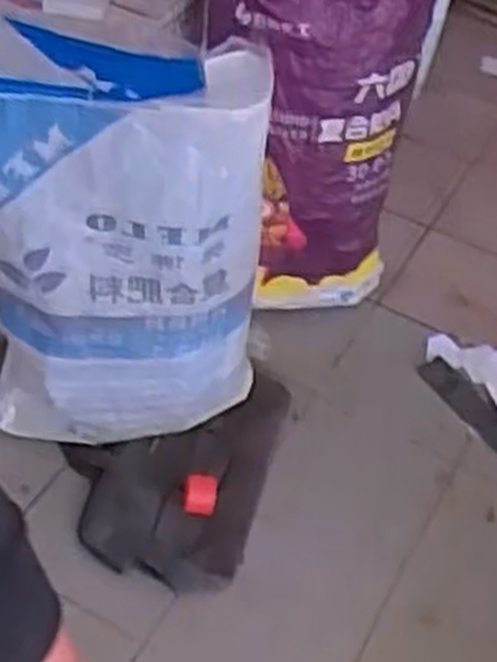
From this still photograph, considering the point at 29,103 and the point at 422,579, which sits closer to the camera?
the point at 29,103

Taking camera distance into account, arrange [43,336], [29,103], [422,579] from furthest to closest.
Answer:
[422,579]
[43,336]
[29,103]

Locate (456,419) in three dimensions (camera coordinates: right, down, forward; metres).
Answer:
(0.396, 0.168, 1.950)

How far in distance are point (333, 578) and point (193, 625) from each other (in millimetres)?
242

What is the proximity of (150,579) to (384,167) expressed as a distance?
82.9 centimetres

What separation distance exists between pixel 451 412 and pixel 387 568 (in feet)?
1.22

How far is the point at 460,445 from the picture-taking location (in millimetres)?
1912

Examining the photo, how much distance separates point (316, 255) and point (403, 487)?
47.3 centimetres

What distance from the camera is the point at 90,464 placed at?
179.4 centimetres

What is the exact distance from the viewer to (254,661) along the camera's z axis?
5.305ft

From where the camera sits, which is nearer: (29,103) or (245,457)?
(29,103)

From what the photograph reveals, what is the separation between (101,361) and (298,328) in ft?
1.91

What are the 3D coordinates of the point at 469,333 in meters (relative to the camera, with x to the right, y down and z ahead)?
(0.460, 0.005, 2.136)

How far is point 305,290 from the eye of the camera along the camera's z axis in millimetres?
2042

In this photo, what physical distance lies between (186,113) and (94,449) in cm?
77.2

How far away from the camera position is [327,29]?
163.9cm

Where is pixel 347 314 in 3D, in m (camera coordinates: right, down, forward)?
(0.203, -0.034, 2.098)

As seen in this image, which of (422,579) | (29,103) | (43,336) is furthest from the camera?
(422,579)

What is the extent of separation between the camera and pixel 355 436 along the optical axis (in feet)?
6.21

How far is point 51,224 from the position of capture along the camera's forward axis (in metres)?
1.38

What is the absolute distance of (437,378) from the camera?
78.99 inches

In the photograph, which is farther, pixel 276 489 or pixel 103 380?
pixel 276 489

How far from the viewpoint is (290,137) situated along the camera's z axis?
1745 millimetres
